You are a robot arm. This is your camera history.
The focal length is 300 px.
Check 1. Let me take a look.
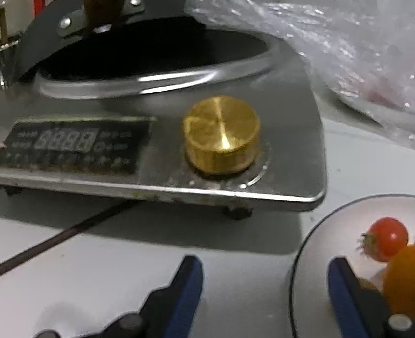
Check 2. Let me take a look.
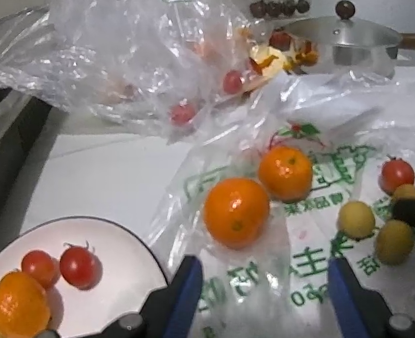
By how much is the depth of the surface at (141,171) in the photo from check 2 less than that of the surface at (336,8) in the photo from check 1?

6.1 cm

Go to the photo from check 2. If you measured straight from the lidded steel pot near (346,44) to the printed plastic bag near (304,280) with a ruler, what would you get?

29.0 cm

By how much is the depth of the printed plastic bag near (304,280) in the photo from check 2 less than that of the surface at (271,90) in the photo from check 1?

5.0 cm

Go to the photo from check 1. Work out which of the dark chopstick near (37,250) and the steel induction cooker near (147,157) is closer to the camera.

the steel induction cooker

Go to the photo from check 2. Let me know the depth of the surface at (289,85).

19.5 cm

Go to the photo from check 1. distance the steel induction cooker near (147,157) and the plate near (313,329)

12.6 cm

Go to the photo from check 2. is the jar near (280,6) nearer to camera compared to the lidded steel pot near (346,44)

no

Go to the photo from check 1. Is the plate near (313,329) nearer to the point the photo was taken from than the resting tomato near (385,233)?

yes

